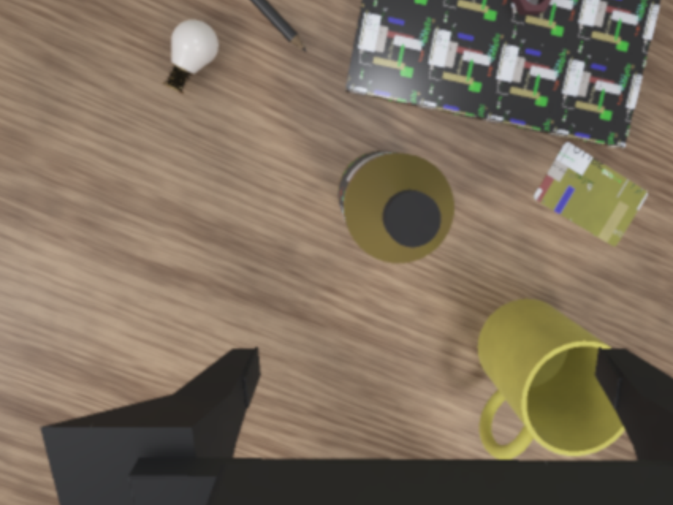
| the spot at pixel (456, 141) observed depth | 45 cm |
| depth to the mug seen at (555, 390) | 47 cm |
| the bulb seen at (190, 51) depth estimate | 40 cm |
| farther object (the book seen at (474, 29) | the bottle seen at (403, 211)) | the book |
| farther target (the spot at pixel (5, 141), the spot at pixel (448, 480)) | the spot at pixel (5, 141) |
| sensor-to-card seen at (589, 193) distance | 46 cm |
| sensor-to-spot at pixel (243, 334) distance | 47 cm |
